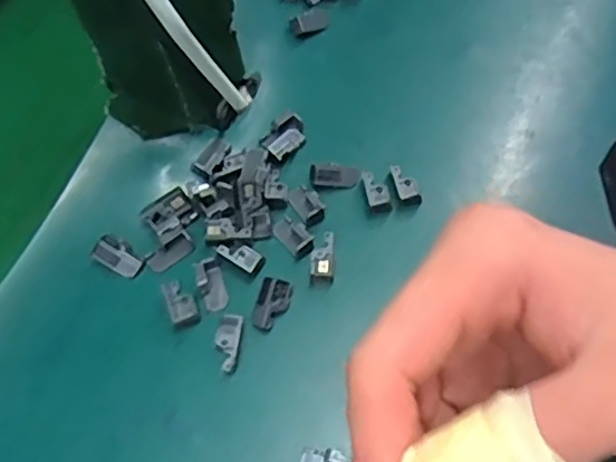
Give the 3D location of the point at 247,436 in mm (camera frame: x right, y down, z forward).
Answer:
(-24, 82, 261)

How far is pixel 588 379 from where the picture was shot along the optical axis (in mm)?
143

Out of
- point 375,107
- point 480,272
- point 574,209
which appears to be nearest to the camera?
point 480,272

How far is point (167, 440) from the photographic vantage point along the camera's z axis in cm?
26.2

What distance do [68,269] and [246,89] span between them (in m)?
0.127

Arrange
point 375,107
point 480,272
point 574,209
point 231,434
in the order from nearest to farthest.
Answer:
point 480,272
point 231,434
point 574,209
point 375,107

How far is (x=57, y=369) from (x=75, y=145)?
4.84 inches

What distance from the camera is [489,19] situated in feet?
1.166

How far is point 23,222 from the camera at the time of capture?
12.92 inches

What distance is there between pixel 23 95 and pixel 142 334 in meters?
0.159

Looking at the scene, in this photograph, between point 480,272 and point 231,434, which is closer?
point 480,272

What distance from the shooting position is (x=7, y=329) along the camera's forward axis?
0.281 m

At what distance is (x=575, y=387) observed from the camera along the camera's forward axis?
143 millimetres

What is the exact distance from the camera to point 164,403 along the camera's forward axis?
10.59 inches

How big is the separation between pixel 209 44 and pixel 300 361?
5.68 inches

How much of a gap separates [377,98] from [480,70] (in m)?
0.057

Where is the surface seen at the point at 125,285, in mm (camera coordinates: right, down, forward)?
(-80, 24, 292)

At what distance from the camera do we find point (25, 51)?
365 mm

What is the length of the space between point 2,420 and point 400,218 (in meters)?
0.185

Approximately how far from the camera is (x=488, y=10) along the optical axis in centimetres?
35.9

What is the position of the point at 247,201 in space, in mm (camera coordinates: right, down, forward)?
(-27, -13, 295)

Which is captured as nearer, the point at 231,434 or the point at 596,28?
the point at 231,434

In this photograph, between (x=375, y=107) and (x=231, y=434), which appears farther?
(x=375, y=107)
